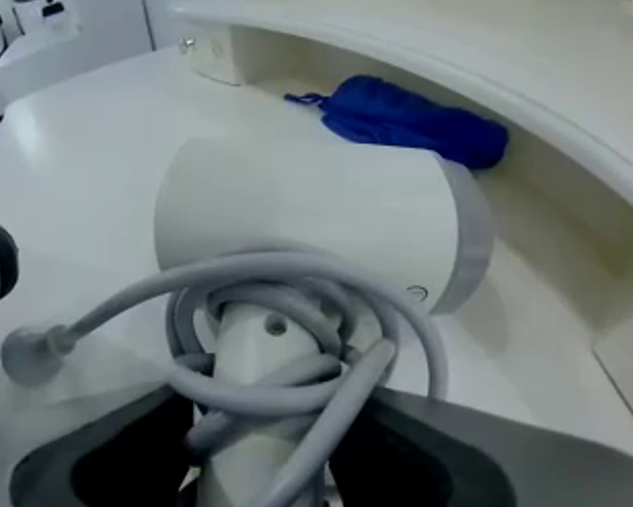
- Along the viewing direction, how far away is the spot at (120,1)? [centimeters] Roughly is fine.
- 75 centimeters
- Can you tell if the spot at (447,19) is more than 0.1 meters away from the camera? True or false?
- true
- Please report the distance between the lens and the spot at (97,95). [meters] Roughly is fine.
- 0.32 meters
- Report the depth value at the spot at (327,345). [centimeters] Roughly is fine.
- 9 centimeters
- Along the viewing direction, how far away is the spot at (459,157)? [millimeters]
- 215 millimeters
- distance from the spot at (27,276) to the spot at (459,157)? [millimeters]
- 305 millimeters
